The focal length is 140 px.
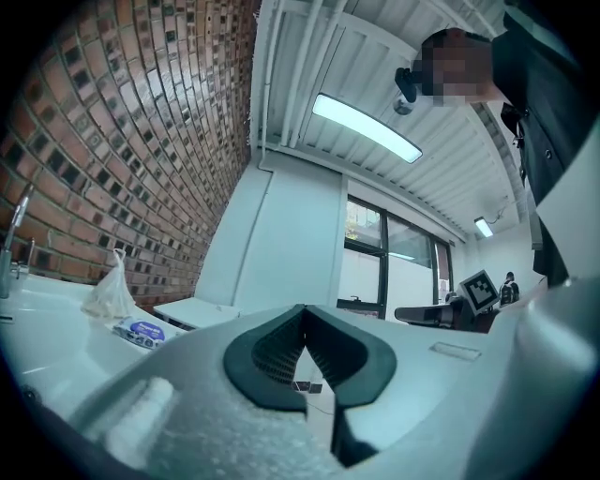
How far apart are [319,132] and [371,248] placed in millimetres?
1845

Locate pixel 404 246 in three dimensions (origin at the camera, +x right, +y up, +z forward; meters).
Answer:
(1.969, -0.246, 2.372)

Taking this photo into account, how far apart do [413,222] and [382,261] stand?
52.62 inches

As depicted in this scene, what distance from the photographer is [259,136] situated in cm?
167.6

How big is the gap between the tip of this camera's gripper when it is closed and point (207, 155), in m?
1.120

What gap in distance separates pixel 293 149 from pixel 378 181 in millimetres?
1385

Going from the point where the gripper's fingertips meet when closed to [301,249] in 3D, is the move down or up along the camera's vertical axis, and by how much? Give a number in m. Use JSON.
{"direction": "down", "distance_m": 0.121}

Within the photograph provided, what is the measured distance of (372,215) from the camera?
237.0cm

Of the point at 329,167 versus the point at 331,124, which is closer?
the point at 331,124

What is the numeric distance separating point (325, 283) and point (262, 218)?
0.963 metres

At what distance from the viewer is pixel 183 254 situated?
82.9 cm

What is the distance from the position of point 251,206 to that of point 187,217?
2.480 feet

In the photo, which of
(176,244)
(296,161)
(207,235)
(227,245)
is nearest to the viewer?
(176,244)

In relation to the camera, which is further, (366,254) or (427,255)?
(427,255)

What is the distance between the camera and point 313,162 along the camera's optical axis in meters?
1.968

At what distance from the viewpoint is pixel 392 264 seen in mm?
2146

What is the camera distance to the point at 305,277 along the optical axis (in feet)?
4.586

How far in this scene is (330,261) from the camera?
152.8cm

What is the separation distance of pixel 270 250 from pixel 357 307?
1.382 m

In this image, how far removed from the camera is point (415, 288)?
7.027 feet

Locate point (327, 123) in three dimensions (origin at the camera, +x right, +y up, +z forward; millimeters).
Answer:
(323, 1403, 1517)

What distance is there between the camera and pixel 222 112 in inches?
28.30

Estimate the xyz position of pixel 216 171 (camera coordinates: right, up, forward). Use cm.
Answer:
(-69.5, 50.4, 98.4)

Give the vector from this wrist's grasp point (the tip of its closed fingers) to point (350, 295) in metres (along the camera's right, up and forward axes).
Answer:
(0.648, -0.803, 1.677)

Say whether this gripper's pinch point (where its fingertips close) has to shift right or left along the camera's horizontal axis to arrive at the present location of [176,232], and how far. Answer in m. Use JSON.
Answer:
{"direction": "left", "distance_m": 0.793}

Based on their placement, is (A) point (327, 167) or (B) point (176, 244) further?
(A) point (327, 167)

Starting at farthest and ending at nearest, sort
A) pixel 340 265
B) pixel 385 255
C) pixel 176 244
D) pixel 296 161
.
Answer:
pixel 385 255 > pixel 296 161 > pixel 340 265 > pixel 176 244
